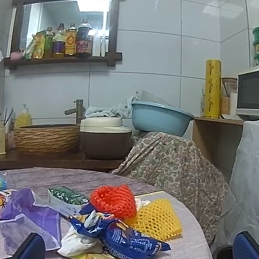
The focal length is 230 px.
1. Does the blue wrappers at x=130, y=237 fall at a range of less than 500 mm from the camera?
Yep
2. What's the distance from my viewpoint to pixel x=42, y=112, in mm? No need to be exact.
1431 mm
3. Between pixel x=111, y=4 and pixel x=201, y=256, which is at greater depth?
Pixel x=111, y=4
4. distance camera pixel x=249, y=220
Answer in mm. No need to be exact.
708 mm
5. What is the distance between the camera and pixel x=24, y=140, in mm? No need to be exact.
1045 mm
6. Along the viewing direction, how far away is pixel x=12, y=127, in mm? No need to be exact.
1366 mm
7. I want to know how far pixel x=61, y=183 is from the camera. Answer in mm. No need to be exact.
657 mm
